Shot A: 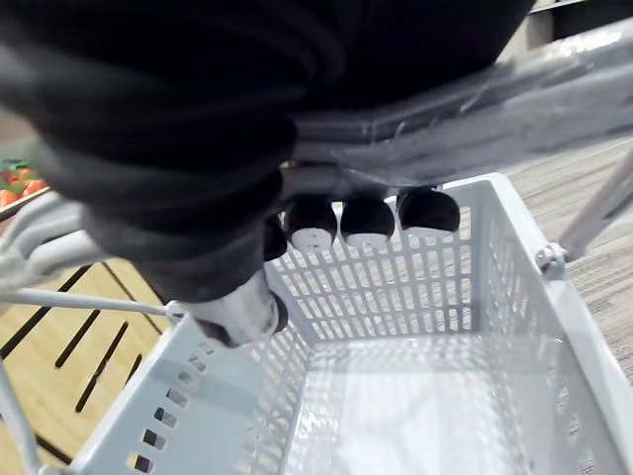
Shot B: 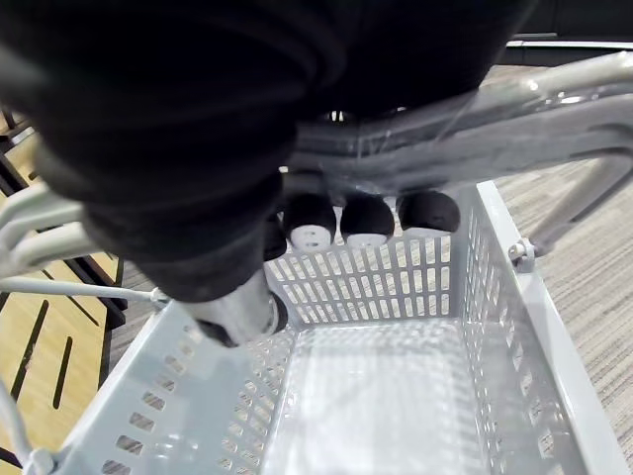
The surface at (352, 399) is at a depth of 0.35 meters.
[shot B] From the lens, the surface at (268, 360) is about 0.37 meters away.
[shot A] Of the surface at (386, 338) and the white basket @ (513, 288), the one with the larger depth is the surface at (386, 338).
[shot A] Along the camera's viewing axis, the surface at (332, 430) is 0.34 meters out.
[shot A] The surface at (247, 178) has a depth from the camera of 0.06 meters.
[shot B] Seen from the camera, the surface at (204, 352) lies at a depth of 0.27 meters.
